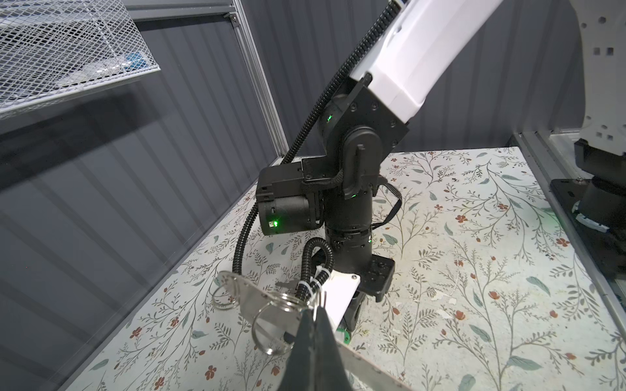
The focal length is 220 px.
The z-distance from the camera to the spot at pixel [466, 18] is 16.0 centimetres.
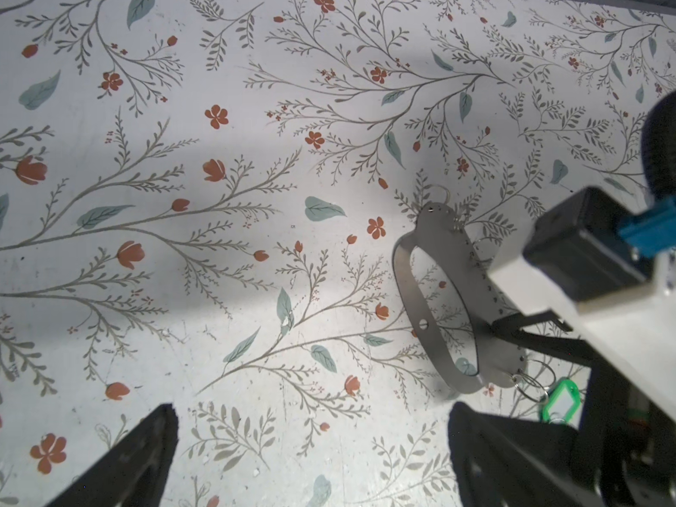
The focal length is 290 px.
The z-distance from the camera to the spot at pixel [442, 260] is 24.8 centimetres.
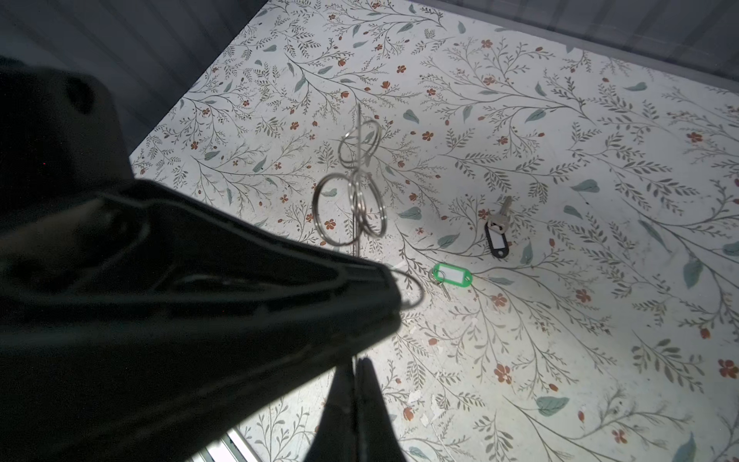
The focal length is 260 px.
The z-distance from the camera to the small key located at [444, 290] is 33.3 centimetres.
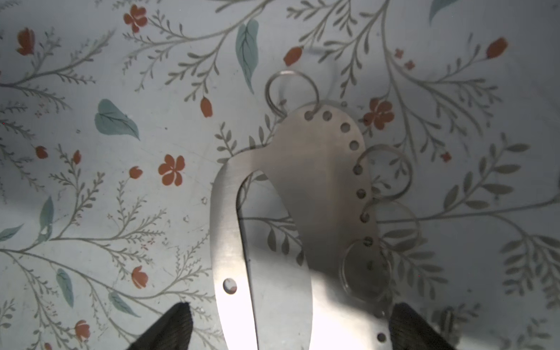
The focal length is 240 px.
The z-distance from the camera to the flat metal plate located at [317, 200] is 11.3 centimetres.
